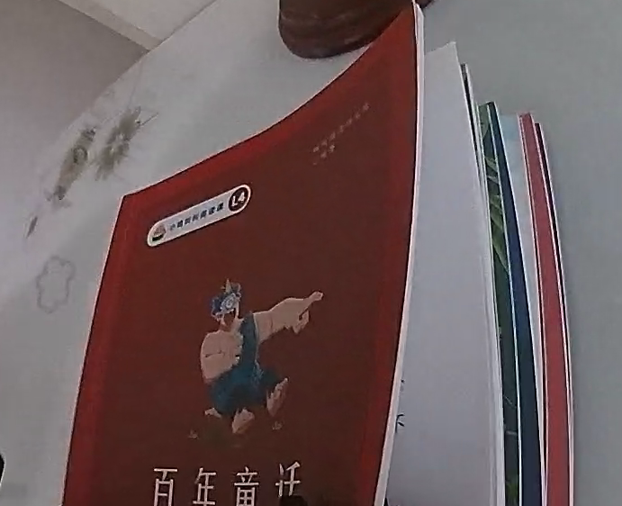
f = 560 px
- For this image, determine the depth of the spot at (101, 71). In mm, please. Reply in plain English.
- That's 1797 mm.
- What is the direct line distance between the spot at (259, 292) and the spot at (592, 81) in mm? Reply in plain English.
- Around 144 mm.
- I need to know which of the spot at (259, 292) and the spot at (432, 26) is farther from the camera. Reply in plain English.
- The spot at (432, 26) is further away.
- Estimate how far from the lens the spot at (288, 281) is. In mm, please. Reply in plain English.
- About 149 mm.
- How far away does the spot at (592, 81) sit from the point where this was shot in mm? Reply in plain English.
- 182 mm or so.
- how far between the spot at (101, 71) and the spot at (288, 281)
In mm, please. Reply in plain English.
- That's roughly 1921 mm.
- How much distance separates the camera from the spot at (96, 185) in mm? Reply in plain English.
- It's 479 mm away.
